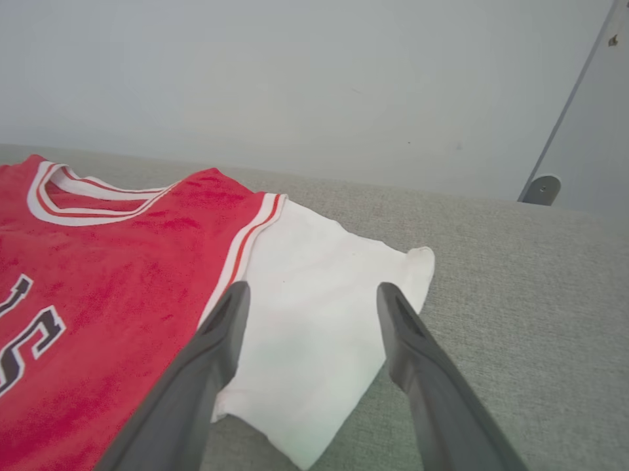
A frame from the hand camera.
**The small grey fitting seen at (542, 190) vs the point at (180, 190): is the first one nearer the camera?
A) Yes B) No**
B)

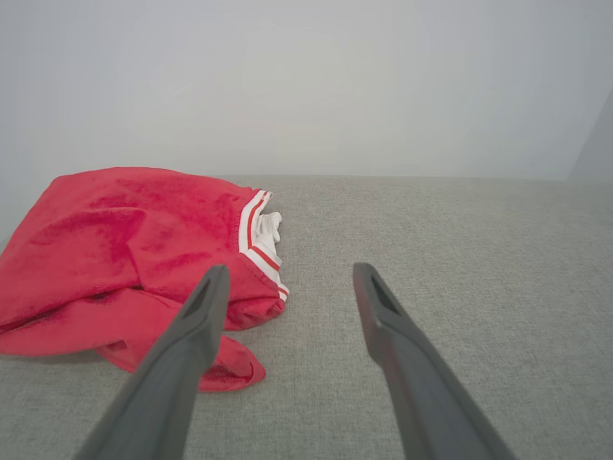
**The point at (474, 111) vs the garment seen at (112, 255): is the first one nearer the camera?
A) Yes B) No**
B)

